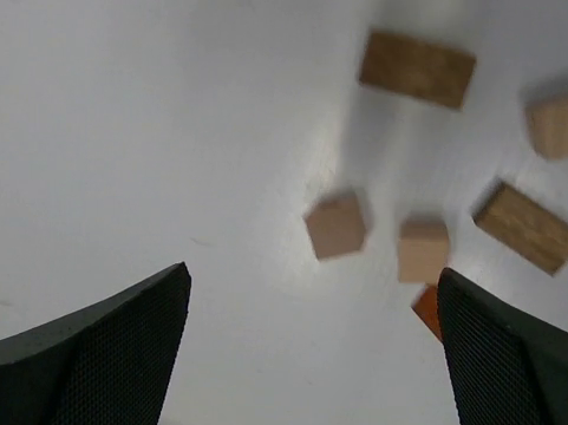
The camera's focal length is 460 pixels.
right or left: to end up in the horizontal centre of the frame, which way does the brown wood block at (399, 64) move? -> left
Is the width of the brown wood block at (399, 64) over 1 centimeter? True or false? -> true
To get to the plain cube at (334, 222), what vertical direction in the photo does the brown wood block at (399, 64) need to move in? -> down
